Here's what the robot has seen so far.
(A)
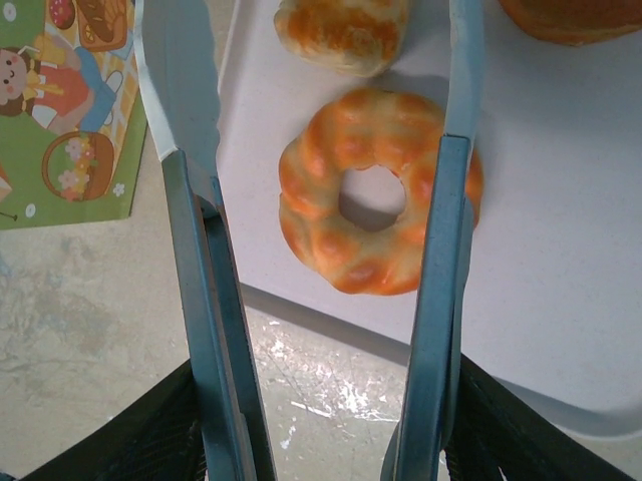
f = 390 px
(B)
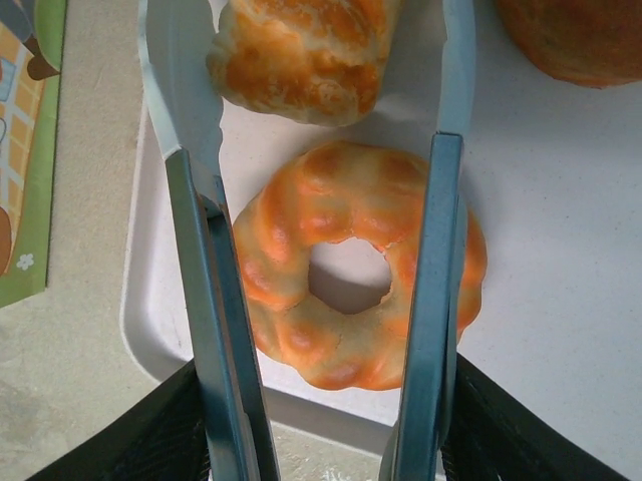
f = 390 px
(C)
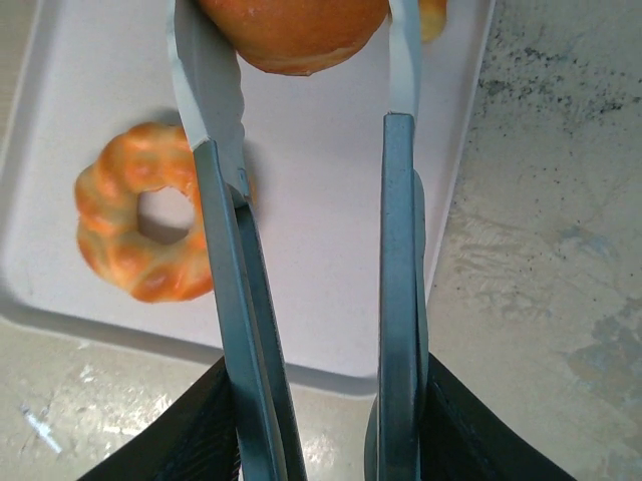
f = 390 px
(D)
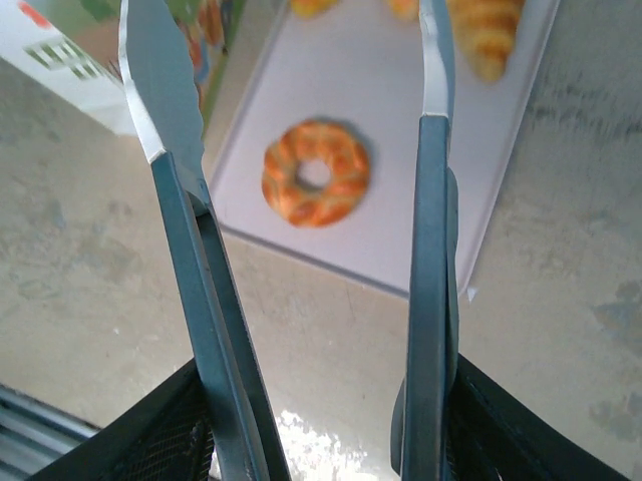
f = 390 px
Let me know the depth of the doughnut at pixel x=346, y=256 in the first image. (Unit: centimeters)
Looks like 20.1 centimeters.
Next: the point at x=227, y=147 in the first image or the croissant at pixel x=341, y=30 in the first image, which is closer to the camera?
It looks like the croissant at pixel x=341, y=30 in the first image is nearer.
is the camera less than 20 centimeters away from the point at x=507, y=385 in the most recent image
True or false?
false
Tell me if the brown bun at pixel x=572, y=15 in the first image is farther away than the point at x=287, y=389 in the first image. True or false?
false
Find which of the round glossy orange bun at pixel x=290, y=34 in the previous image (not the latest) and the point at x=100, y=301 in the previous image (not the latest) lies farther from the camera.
I'd go with the point at x=100, y=301 in the previous image (not the latest).
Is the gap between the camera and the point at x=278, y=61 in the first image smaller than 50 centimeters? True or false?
true
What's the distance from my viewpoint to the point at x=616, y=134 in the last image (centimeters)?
About 36.3 centimeters.
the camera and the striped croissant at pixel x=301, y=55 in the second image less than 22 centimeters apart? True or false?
true
